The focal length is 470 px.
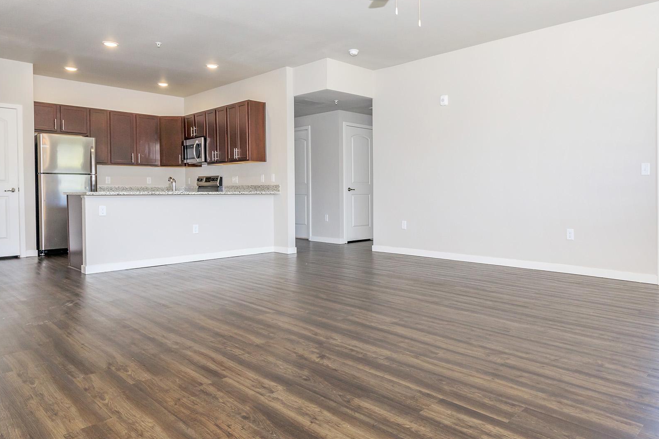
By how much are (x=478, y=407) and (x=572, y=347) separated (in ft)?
3.33

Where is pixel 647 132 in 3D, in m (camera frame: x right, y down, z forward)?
(2.96, -0.81, 4.28)

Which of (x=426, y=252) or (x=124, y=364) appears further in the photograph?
(x=426, y=252)

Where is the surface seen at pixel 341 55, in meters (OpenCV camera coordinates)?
(0.17, -2.11, 5.95)

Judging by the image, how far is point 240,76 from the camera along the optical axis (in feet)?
23.2

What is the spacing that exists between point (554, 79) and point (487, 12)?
3.62 feet

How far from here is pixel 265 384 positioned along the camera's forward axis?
2.18 meters

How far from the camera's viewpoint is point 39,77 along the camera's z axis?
276 inches

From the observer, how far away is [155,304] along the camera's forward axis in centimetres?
372

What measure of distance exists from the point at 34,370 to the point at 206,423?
3.71 ft

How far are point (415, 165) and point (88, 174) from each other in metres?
4.81

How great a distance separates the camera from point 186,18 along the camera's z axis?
183 inches

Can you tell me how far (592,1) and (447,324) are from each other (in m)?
3.32

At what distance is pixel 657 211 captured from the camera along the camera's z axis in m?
4.25

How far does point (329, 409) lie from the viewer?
1.92 meters

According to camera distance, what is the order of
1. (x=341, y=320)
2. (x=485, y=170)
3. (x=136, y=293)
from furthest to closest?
(x=485, y=170) > (x=136, y=293) > (x=341, y=320)

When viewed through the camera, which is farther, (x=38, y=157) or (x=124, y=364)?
(x=38, y=157)

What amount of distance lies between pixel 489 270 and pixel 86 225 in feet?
14.4

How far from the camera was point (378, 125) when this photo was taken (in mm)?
6711

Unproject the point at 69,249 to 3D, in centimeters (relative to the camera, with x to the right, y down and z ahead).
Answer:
(-318, 36, 584)

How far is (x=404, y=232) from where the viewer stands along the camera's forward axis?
21.3 feet

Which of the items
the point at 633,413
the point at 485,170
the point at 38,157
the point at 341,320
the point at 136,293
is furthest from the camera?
the point at 38,157

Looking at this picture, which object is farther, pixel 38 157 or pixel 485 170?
pixel 38 157
